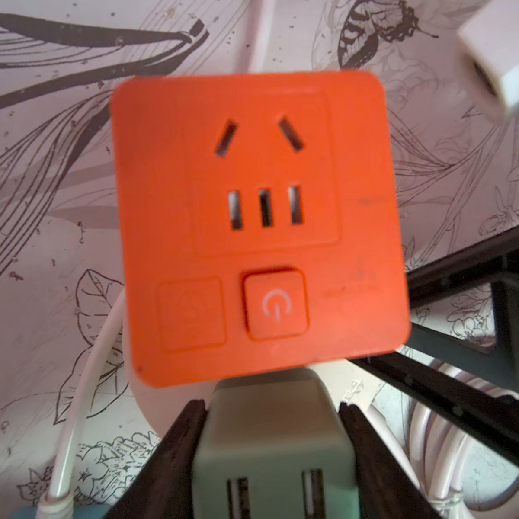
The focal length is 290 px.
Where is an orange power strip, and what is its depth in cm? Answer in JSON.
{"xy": [257, 204], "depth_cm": 6.5}
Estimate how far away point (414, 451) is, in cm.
15.7
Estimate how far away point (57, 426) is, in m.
0.130
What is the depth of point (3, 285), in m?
0.129
